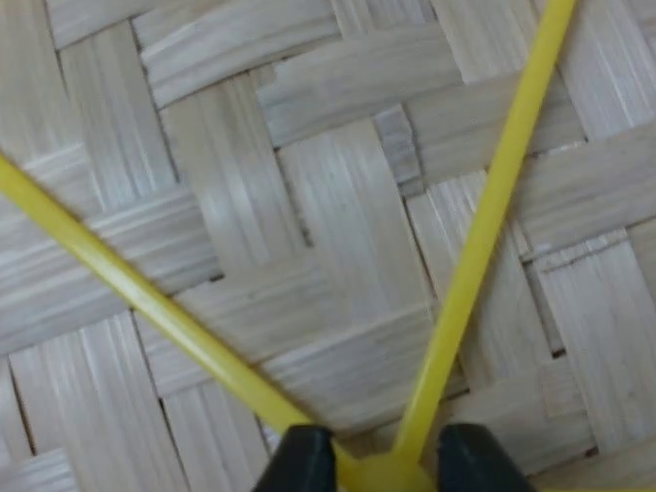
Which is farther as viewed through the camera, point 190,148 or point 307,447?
point 190,148

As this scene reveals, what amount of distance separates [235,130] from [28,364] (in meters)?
0.044

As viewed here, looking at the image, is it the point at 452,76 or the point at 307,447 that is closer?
the point at 307,447

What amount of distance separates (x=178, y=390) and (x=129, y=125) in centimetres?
3.9

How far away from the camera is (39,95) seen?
0.132m

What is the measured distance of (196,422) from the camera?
12.1 centimetres

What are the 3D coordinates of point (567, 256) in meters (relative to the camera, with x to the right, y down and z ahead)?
(0.033, 0.001, 0.123)

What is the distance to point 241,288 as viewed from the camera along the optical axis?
0.125m

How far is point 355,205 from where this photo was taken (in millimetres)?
126

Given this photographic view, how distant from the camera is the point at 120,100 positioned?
130mm

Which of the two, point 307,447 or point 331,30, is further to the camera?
point 331,30

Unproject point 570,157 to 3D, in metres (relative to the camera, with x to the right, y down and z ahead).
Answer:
(0.035, -0.013, 0.127)

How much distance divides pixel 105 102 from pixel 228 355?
41mm

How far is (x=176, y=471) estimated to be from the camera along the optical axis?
0.120m

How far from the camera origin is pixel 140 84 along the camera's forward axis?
0.426 ft

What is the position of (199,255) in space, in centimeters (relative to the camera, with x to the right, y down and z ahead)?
(-1.8, 0.1, 12.7)

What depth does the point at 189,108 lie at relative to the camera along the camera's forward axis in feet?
0.424

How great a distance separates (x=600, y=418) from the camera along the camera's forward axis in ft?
0.385

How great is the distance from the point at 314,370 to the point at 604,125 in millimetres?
54

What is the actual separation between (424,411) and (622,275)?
0.033 meters
